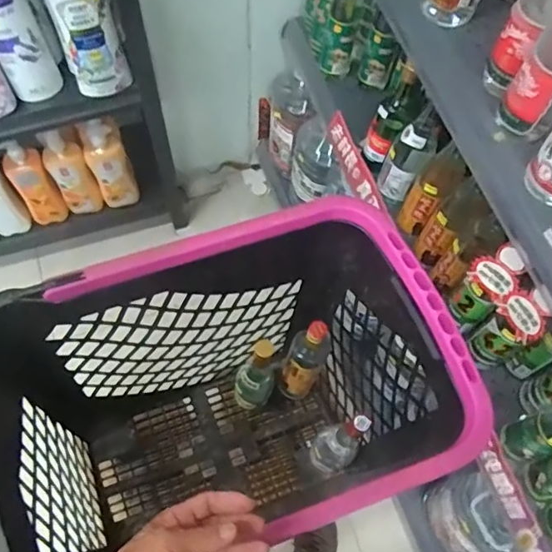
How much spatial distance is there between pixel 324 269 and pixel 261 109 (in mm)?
753

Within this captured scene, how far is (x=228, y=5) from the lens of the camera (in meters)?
1.199

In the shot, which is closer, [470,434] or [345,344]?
[470,434]

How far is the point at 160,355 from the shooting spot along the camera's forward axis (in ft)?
2.745

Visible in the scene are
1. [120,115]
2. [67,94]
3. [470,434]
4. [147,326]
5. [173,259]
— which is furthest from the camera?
[120,115]

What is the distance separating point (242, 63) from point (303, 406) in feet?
2.710

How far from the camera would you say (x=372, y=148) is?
100.5 cm

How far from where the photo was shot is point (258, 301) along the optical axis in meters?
0.833

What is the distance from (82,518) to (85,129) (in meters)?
0.867

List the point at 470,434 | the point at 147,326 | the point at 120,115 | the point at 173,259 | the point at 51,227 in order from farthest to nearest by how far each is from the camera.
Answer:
the point at 51,227 > the point at 120,115 > the point at 147,326 > the point at 173,259 > the point at 470,434

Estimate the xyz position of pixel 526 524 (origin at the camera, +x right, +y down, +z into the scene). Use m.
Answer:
(0.379, 0.377, 0.776)

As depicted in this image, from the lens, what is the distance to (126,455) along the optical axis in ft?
3.120

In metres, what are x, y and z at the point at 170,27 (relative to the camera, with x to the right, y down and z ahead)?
(-0.227, -0.514, 1.177)

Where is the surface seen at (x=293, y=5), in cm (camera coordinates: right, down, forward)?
(3.3, -57.8, 123.7)

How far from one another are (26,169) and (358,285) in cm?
88.7

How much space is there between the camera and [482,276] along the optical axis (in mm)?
765

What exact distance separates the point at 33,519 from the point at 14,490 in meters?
0.046

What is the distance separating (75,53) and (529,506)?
3.556ft

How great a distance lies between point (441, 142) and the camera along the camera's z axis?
0.849 meters

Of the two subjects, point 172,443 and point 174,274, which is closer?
point 174,274

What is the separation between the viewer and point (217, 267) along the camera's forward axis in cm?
71.5

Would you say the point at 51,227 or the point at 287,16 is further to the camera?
the point at 51,227

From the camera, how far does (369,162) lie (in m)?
1.025
